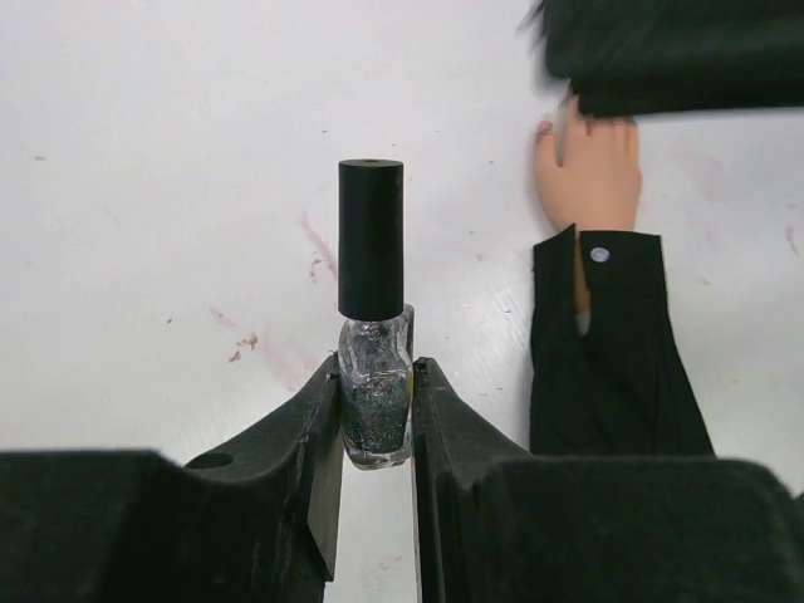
(1) How long is it, the tall black cap at (371, 239)?
Solution: Roughly 1.4 inches.
(2) How wide does the hand have to open to take the tall black cap at (371, 239)?
Solution: It measures about 0.6 inches.
(3) Find the distance between the table at (320, 248) and the camera.
Solution: It's roughly 15.2 inches from the lens.
